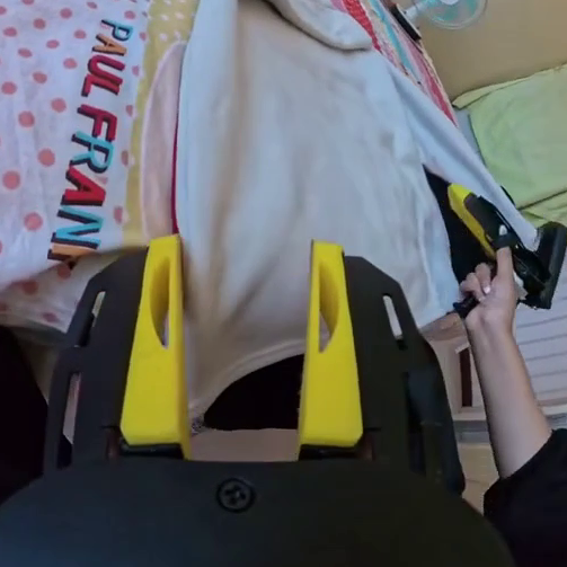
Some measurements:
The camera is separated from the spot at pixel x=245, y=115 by 254 mm.
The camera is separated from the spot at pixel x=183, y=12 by 227 mm.
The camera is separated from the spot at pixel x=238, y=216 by 225 mm.
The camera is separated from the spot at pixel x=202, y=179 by 190 mm.
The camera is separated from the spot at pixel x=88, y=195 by 149 mm.
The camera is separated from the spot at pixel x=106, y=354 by 75 mm.
